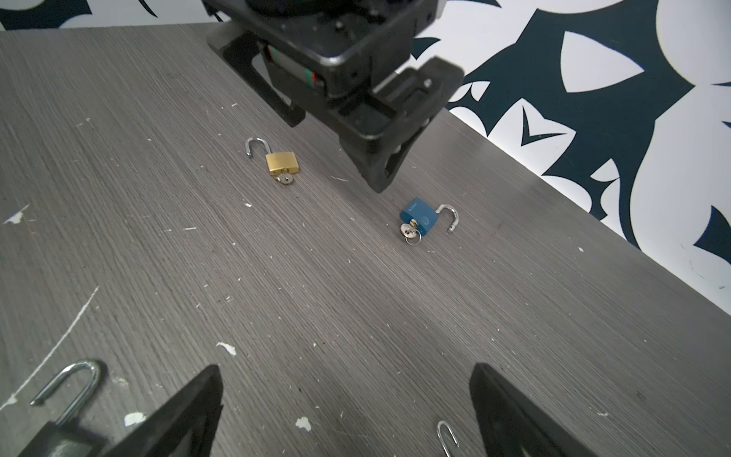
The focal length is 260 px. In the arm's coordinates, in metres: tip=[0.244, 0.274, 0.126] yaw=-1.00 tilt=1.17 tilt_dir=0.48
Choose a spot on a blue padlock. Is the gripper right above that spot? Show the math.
Blue padlock: pixel (420, 213)
Going straight down, the gripper lands at: (313, 417)
Gap right in the picture ~ 0.111 m
Gap up in the picture ~ 0.190 m
Picture right, in the arm's axes = (cos(yaw), sin(yaw)) = (cos(-1.00), sin(-1.00)) = (0.540, -0.841)
Picture up, in the arm's axes = (-sin(yaw), cos(yaw)) = (0.841, 0.540)
Move = gap right * picture right + gap up * picture up = 0.111 * (0.540, -0.841) + 0.190 * (0.841, 0.540) = (0.220, 0.009) m
Goal = tip + move = (0.244, 0.274) + (0.220, 0.009) = (0.464, 0.283) m
Length of the move = sqrt(0.220**2 + 0.009**2) = 0.220 m
Lined up (within 0.02 m)? 0.220 >= 0.02, so no
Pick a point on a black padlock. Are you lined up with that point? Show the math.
Black padlock: pixel (62, 440)
Going straight down, the gripper lands at: (313, 417)
Gap right in the picture ~ -0.140 m
Gap up in the picture ~ -0.014 m
Picture right, in the arm's axes = (cos(yaw), sin(yaw)) = (cos(-1.00), sin(-1.00)) = (0.540, -0.841)
Picture up, in the arm's axes = (-sin(yaw), cos(yaw)) = (0.841, 0.540)
Move = gap right * picture right + gap up * picture up = -0.140 * (0.540, -0.841) + (-0.014) * (0.841, 0.540) = (-0.087, 0.110) m
Goal = tip + move = (0.244, 0.274) + (-0.087, 0.110) = (0.157, 0.384) m
Length of the move = sqrt((-0.087)**2 + 0.110**2) = 0.140 m
Lined up (within 0.02 m)? 0.140 >= 0.02, so no
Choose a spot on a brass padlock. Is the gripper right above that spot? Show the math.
Brass padlock: pixel (280, 160)
Going straight down, the gripper lands at: (313, 417)
Gap right in the picture ~ -0.061 m
Gap up in the picture ~ 0.238 m
Picture right, in the arm's axes = (cos(yaw), sin(yaw)) = (cos(-1.00), sin(-1.00)) = (0.540, -0.841)
Picture up, in the arm's axes = (-sin(yaw), cos(yaw)) = (0.841, 0.540)
Move = gap right * picture right + gap up * picture up = -0.061 * (0.540, -0.841) + 0.238 * (0.841, 0.540) = (0.167, 0.180) m
Goal = tip + move = (0.244, 0.274) + (0.167, 0.180) = (0.411, 0.454) m
Length of the move = sqrt(0.167**2 + 0.180**2) = 0.246 m
Lined up (within 0.02 m)? 0.246 >= 0.02, so no
